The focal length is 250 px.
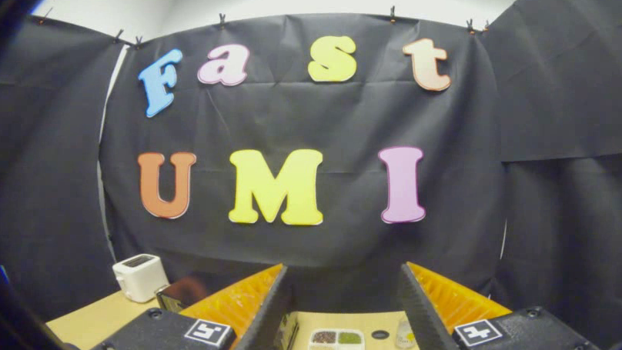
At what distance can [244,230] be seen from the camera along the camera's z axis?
888 millimetres

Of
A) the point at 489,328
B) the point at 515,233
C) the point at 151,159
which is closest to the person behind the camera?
the point at 489,328

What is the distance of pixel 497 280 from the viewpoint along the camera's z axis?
0.719m

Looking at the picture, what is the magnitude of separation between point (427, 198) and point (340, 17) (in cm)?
95.1

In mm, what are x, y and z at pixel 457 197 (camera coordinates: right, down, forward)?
(529, 97, 788)

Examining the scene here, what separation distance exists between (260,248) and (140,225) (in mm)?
595

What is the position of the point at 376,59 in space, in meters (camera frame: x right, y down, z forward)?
(0.248, -0.532, 0.867)

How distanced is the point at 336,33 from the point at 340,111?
0.420 metres

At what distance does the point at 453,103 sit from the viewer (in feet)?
2.606

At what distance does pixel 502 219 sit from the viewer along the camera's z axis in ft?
2.449

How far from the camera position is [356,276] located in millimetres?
821

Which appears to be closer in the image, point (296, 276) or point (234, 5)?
point (296, 276)

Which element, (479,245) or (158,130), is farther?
(158,130)

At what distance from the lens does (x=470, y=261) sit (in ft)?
2.488

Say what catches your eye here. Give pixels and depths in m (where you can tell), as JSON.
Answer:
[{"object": "toaster oven", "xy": [187, 294], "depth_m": 0.537}, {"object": "divided food tray", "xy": [336, 344], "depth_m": 0.545}, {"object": "white toaster", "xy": [140, 277]}]

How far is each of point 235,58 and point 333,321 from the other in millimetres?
1224

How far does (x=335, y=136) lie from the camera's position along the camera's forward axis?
0.880 m

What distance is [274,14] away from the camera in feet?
3.022
